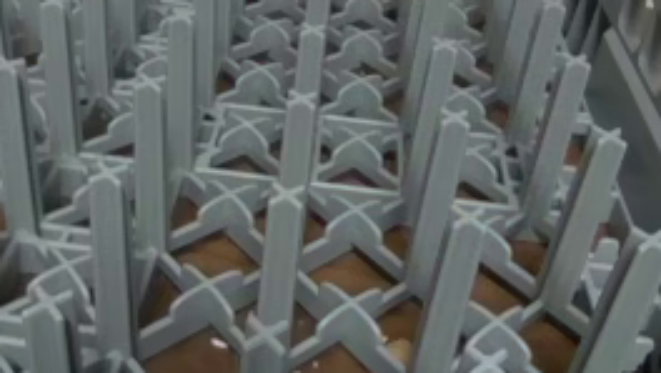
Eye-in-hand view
### i need the depth for the surface at (567, 324)
A) 32.1 centimetres
B) 60.9 centimetres
A

### camera to the surface at (519, 156) distance pls
A) 40.2 centimetres
B) 84.9 centimetres
A

### Of the surface at (627, 58) and the surface at (234, 331), which lies nearer to the camera?
A) the surface at (234, 331)
B) the surface at (627, 58)
A

### What distance separates the surface at (81, 111) from the camera?
A) 39.1 centimetres
B) 22.6 centimetres
C) 13.1 centimetres
A

### If you stretched a string from the surface at (567, 324) straight to the surface at (537, 51), how long would it be?
A) 129.3 centimetres
B) 14.5 centimetres
C) 30.1 centimetres
D) 62.4 centimetres
B

### Along the viewing direction, how far away is the surface at (537, 51)?
A) 6.0 centimetres
B) 40.4 centimetres
C) 21.4 centimetres
D) 11.3 centimetres
B

### Say the depth of the surface at (68, 163).
A) 35.2 centimetres
B) 21.0 centimetres
A

